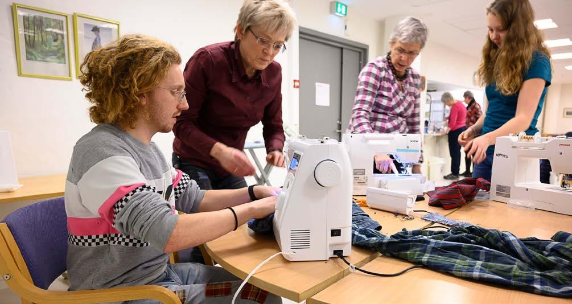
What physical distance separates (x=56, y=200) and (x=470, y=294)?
1.31 meters

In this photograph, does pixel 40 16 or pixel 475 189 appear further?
pixel 40 16

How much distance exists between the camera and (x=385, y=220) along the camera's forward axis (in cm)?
126

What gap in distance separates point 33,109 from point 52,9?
714mm

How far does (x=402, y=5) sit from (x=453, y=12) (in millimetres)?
880

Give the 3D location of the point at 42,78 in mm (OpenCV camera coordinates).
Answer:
(-1719, -516, 2369)

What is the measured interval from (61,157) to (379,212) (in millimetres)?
2370

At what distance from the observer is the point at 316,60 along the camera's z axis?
452 centimetres

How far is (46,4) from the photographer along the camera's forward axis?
2.34 metres

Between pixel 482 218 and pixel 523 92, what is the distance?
739mm

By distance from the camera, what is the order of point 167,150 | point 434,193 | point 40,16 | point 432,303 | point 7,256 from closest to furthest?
1. point 432,303
2. point 7,256
3. point 434,193
4. point 40,16
5. point 167,150

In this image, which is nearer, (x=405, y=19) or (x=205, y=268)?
(x=205, y=268)

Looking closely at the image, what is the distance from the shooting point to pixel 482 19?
5.27 meters

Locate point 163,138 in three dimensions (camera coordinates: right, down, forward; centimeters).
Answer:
(-110, -12, 301)

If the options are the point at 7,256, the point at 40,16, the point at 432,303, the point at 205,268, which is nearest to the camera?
the point at 432,303

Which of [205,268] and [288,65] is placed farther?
[288,65]

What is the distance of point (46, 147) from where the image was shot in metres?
2.43

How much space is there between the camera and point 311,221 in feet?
3.00

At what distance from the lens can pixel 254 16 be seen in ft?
4.44

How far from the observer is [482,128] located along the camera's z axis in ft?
6.29

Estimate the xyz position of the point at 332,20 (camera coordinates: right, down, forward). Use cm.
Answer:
(62, -176, 448)

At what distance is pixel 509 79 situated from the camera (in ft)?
5.38

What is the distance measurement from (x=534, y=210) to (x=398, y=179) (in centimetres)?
56
